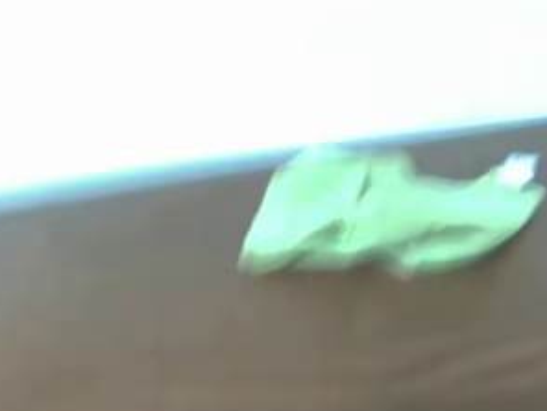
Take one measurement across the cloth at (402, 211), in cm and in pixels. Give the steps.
Real size ≈ 22.4 cm
Opposite edges: (260, 209), (533, 213)
Size in the image = √((533 - 260)² + (213 - 209)²) = 273 px
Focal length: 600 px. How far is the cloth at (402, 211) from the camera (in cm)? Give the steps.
Distance = focal length · real size / size in the image = 600 · 22.4 / 273 = 49.2 cm
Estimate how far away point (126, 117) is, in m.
0.632
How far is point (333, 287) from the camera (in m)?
0.443
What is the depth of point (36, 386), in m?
0.409
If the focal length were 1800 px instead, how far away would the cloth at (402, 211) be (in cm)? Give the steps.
Distance = focal length · real size / size in the image = 1800 · 22.4 / 273 = 147.7 cm
